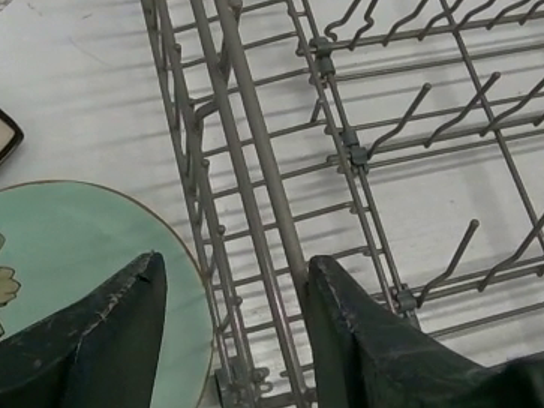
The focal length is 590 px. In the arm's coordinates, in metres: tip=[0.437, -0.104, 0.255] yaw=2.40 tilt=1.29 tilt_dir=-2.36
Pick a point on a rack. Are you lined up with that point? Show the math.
Rack: at (405, 3)
Spot straight below the gripper: (200, 375)
Offset right in the image ≈ 0.155 m
Offset up in the image ≈ 0.291 m
Image right, in the arm's axes = (cos(yaw), sin(yaw)) = (cos(2.40), sin(2.40)) = (-0.737, 0.675)
Image up, in the arm's axes = (-sin(yaw), cos(yaw)) = (-0.675, -0.737)
Move = offset right × image right + offset up × image up = 0.155 × (-0.737, 0.675) + 0.291 × (-0.675, -0.737) = (-0.311, -0.110) m
Goal = tip + move = (0.437, -0.104) + (-0.311, -0.110) = (0.126, -0.214) m
Distance to move = √((-0.311)² + (-0.110)²) = 0.330 m
Lined up (within 0.02 m)? 0.330 ≥ 0.02, so no
